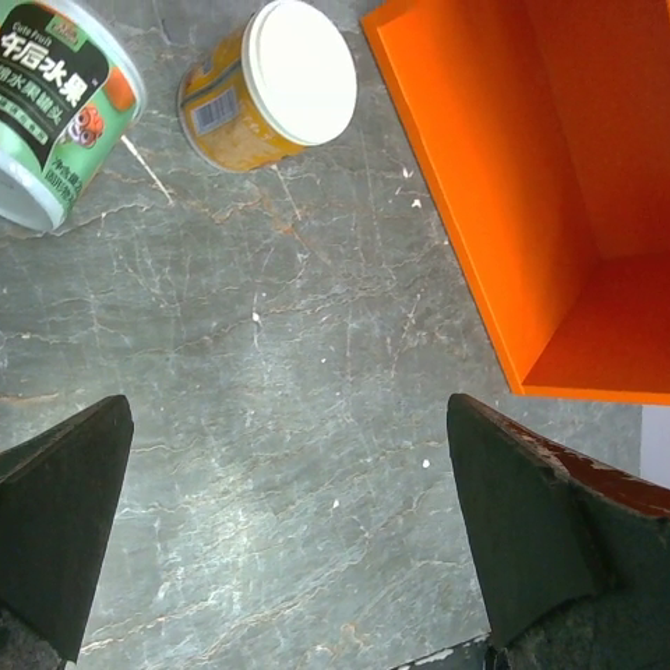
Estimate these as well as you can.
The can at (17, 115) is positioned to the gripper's left.
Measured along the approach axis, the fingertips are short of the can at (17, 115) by 10 centimetres.
